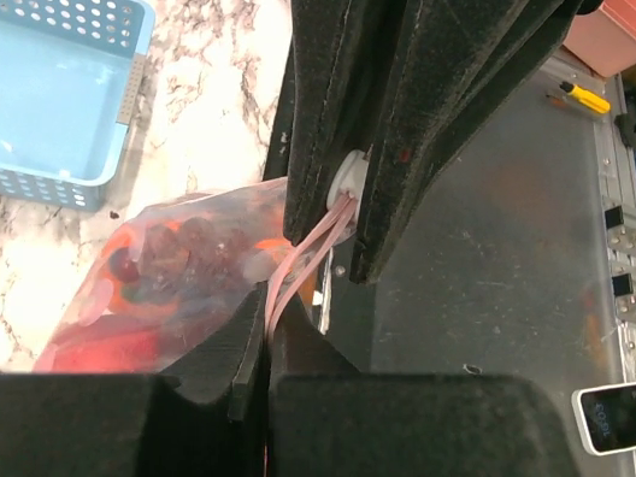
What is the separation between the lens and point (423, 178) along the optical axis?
10.9 centimetres

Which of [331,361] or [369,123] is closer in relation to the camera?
[331,361]

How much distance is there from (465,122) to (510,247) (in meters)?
0.59

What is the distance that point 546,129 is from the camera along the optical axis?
77.1 centimetres

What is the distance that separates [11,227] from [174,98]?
0.22m

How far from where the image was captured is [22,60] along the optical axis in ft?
1.55

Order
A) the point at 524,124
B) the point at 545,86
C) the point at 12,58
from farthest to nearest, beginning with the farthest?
the point at 545,86 → the point at 524,124 → the point at 12,58

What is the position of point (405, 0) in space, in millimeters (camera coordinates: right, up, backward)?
(17, 47, -93)

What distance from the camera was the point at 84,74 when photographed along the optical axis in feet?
1.62

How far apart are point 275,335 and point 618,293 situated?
752 millimetres

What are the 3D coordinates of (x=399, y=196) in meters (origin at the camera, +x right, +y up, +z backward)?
(0.016, 0.008, -0.095)

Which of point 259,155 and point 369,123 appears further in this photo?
point 259,155

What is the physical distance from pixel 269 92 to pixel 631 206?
1.922 ft

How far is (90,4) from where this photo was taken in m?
0.46

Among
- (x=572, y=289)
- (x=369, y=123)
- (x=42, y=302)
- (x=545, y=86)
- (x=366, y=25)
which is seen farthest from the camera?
(x=545, y=86)

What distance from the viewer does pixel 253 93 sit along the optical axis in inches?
22.65

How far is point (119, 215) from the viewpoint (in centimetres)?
46.5

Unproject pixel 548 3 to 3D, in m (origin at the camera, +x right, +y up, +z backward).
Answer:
(0.045, 0.046, -0.094)

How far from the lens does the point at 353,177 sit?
104 millimetres

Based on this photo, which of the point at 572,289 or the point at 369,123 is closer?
the point at 369,123

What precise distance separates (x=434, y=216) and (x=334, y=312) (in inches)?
7.89

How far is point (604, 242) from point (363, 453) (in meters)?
0.83

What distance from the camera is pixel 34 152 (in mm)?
448
